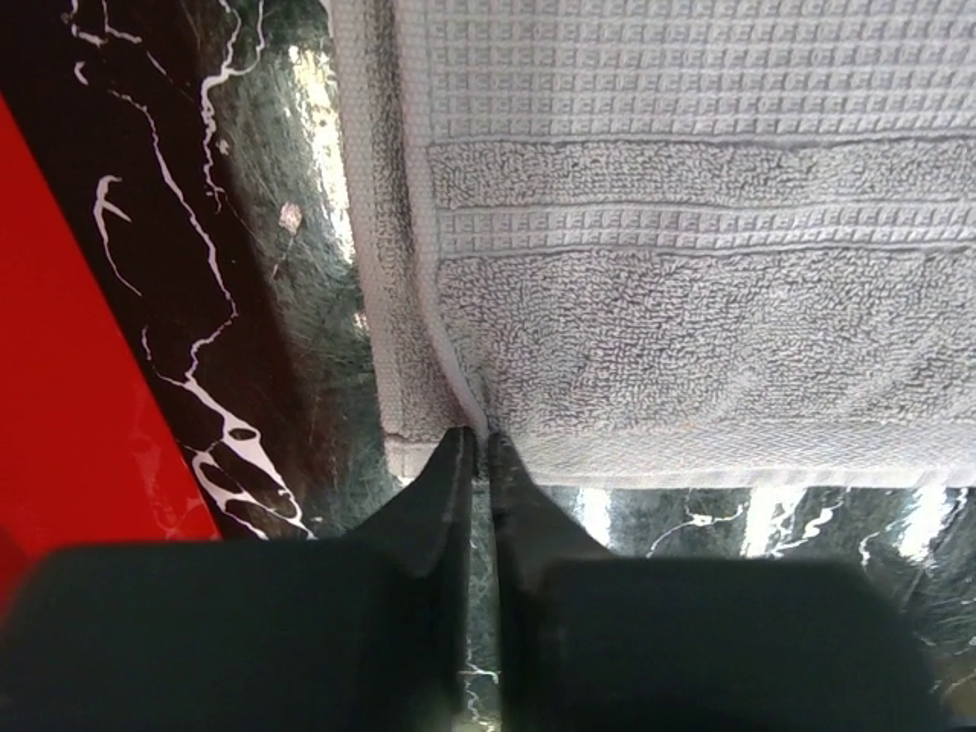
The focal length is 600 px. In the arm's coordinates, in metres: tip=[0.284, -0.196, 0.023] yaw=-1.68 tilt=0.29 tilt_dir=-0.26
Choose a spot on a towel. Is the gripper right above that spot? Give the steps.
Towel: at (665, 232)
Going straight down, the gripper lands at: (481, 419)
Gap right in the picture ~ 0.039 m
Gap up in the picture ~ 0.054 m
Picture right, in the arm's axes = (cos(yaw), sin(yaw)) = (cos(-1.68), sin(-1.68)) = (-0.109, -0.994)
Picture up, in the arm's axes = (-sin(yaw), cos(yaw)) = (0.994, -0.109)
Move = gap right * picture right + gap up * picture up = 0.039 * (-0.109, -0.994) + 0.054 * (0.994, -0.109) = (0.049, -0.045) m
Target = tip + move = (0.284, -0.196) + (0.049, -0.045) = (0.333, -0.241) m
Length of the move = sqrt(0.049**2 + (-0.045)**2) = 0.067 m
Lined up (within 0.02 m)? 0.067 >= 0.02, so no
